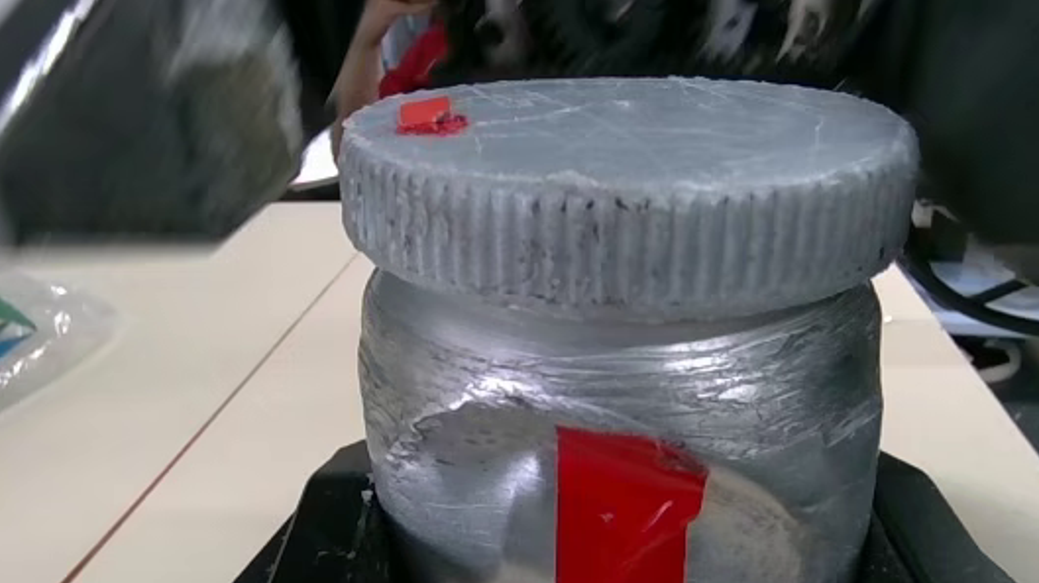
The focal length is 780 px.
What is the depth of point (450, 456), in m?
0.06
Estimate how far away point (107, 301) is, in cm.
47.1
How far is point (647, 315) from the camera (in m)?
0.05
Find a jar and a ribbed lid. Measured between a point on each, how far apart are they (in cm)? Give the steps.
Jar: at (621, 324), depth ≈ 5.5 cm
Ribbed lid: at (594, 197), depth ≈ 5.1 cm
Gap in the image plane ≈ 0.8 cm
Depth gap = 5.5 − 5.1 = 0.4 cm
Distance = √(gap in the image plane² + depth gap²) = √(0.8² + 0.4²) = 0.9 cm
